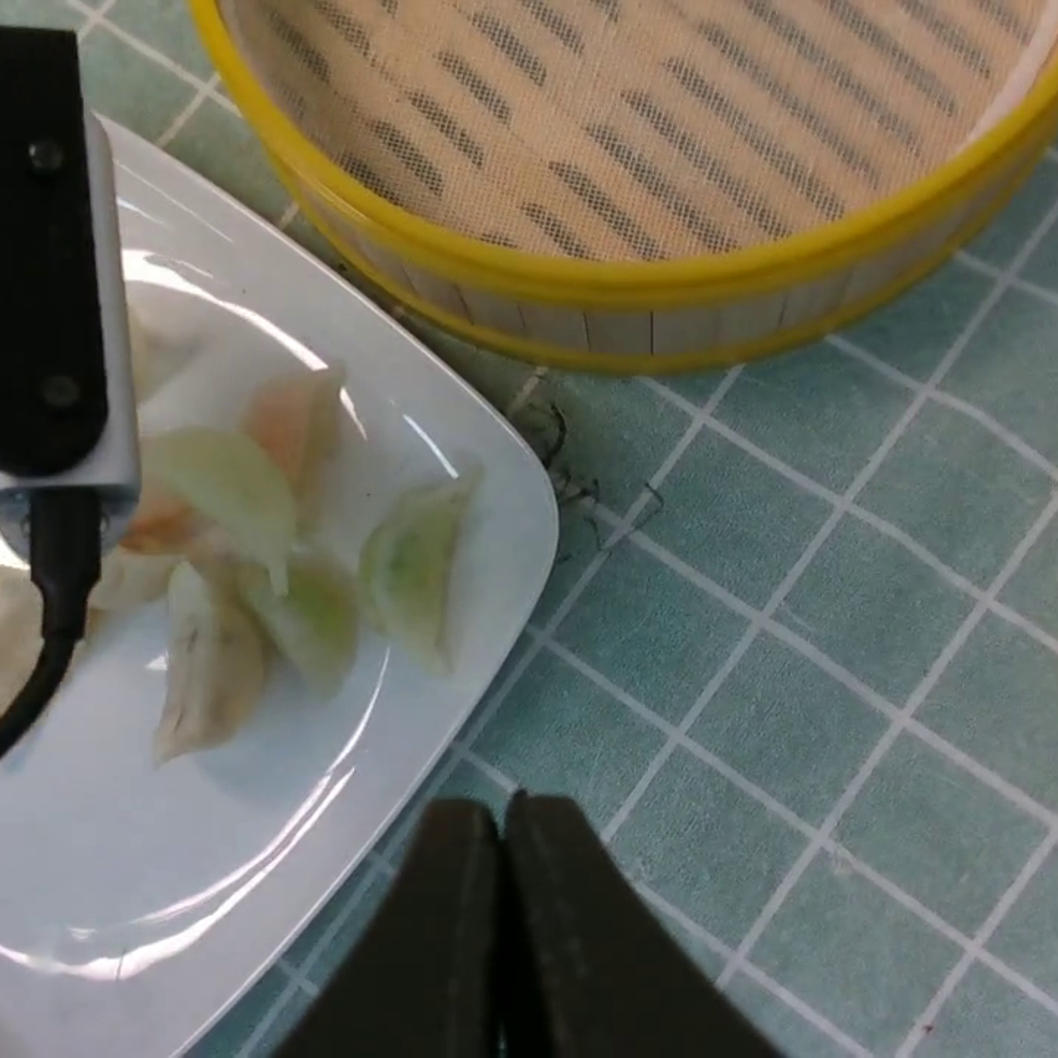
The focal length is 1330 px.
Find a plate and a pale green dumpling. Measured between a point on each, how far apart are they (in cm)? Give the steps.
Plate: at (62, 916), depth ≈ 38.7 cm
Pale green dumpling: at (407, 553), depth ≈ 37.4 cm
Gap across the image ≈ 14.5 cm
Depth gap = 38.7 − 37.4 = 1.3 cm
Distance = √(gap across the image² + depth gap²) = √(14.5² + 1.3²) = 14.6 cm
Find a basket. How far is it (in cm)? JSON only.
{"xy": [487, 259], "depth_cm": 32.9}
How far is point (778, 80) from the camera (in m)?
0.374
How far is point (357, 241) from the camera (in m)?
0.362
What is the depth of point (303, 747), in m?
0.382
